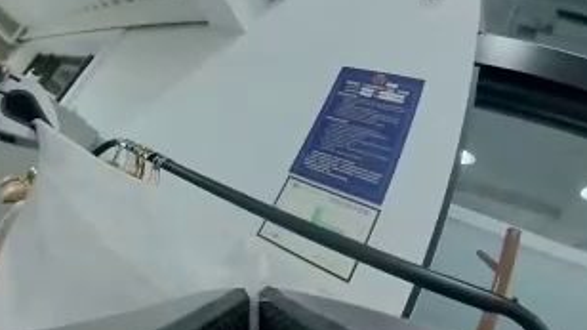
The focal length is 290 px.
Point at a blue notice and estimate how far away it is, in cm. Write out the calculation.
Position in the image: (355, 142)
Opposite edges: (320, 113), (402, 145)
Span in pixels = sqrt((402 - 320)**2 + (145 - 113)**2) = 88 px
Actual span ~ 27.9 cm
Depth = focal length * actual span / span in pixels = 290 * 27.9 / 88 = 91.9 cm
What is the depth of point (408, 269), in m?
0.307
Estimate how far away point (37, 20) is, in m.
3.727
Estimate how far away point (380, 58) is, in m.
0.967
